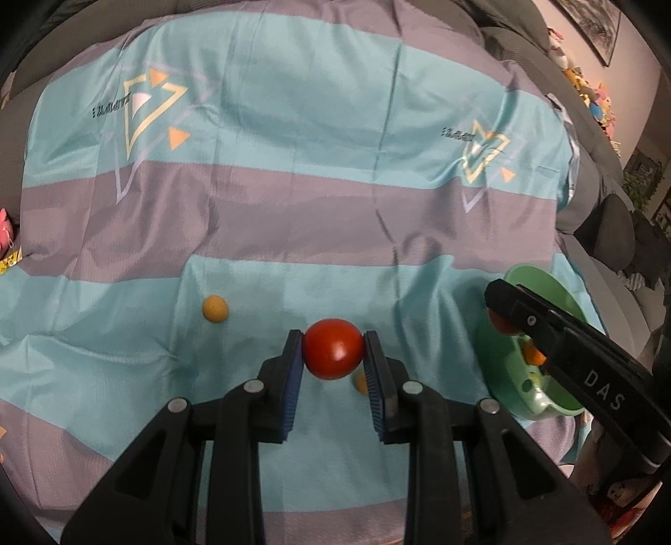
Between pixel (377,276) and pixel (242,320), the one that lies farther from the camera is pixel (377,276).
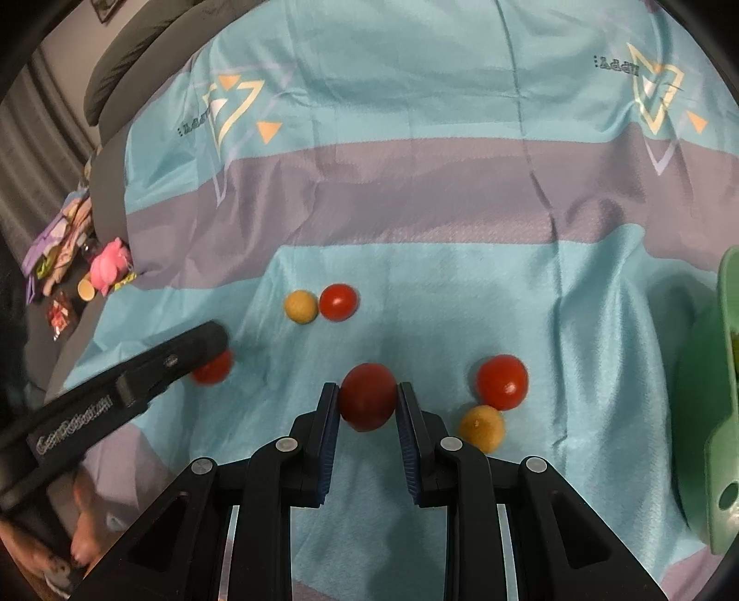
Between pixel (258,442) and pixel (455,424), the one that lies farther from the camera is pixel (258,442).
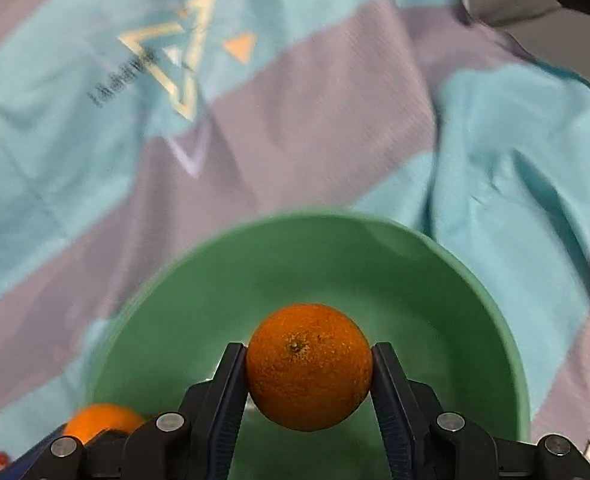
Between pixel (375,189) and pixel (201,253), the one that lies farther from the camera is pixel (375,189).
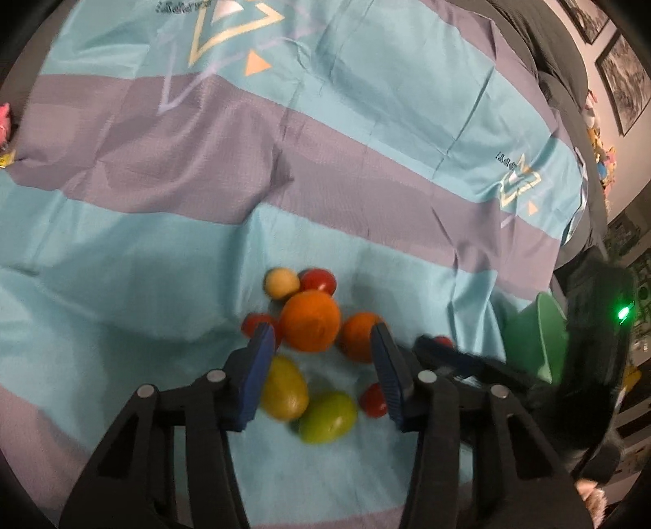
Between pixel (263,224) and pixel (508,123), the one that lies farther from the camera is pixel (508,123).
